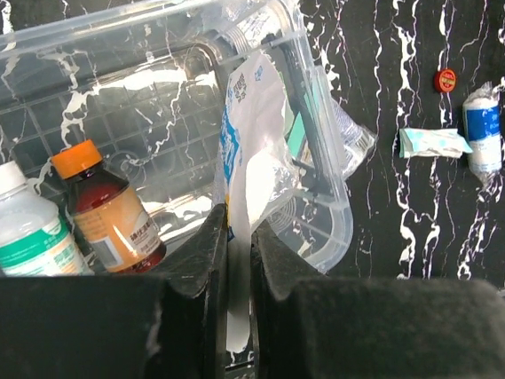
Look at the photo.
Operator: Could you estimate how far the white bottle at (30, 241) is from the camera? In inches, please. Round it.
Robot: 8in
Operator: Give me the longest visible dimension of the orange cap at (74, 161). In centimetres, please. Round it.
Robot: 3cm
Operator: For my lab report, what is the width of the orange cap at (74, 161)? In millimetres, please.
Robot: 16mm
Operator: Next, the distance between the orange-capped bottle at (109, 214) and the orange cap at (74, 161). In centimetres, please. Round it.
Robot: 4cm
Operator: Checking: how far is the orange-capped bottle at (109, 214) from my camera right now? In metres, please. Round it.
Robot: 0.23m
